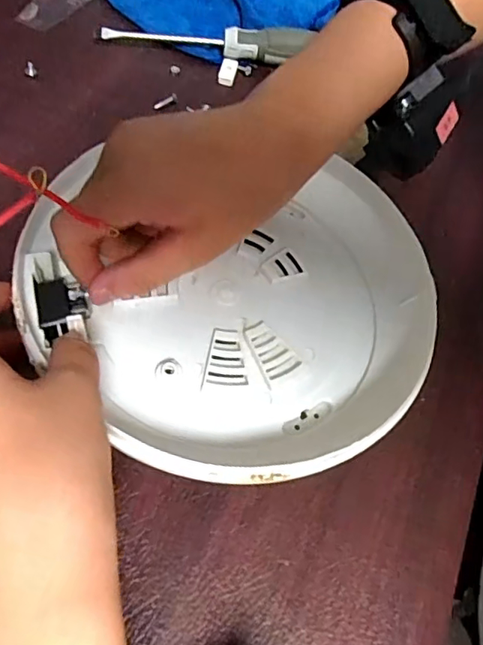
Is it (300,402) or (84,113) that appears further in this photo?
(84,113)

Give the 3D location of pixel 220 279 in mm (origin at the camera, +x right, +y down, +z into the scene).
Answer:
(-12, -24, 289)

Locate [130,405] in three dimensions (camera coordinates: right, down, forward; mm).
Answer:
(-51, 37, 245)

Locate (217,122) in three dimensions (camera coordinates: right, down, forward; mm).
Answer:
(-10, -87, 225)

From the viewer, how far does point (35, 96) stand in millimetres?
359

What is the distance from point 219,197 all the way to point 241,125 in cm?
3.6

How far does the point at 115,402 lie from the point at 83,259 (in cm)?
6.7

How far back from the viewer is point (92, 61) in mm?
384

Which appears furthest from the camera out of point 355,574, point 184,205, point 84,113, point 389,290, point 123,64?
point 123,64

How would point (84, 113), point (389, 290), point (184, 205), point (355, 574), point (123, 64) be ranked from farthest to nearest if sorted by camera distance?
1. point (123, 64)
2. point (84, 113)
3. point (389, 290)
4. point (355, 574)
5. point (184, 205)

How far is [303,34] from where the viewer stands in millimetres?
399

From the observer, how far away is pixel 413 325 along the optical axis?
0.28 metres

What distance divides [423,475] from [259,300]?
0.12m

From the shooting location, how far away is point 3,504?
5.67 inches

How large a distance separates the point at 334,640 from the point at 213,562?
0.181 feet

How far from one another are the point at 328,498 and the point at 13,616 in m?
0.15

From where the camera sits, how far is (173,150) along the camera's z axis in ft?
0.70

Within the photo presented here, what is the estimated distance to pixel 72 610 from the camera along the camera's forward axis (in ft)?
0.45

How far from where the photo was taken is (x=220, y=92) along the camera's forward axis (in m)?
0.39

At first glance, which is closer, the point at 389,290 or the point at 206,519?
the point at 206,519

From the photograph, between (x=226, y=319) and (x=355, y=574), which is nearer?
(x=355, y=574)

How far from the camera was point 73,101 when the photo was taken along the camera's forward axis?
35.7 centimetres
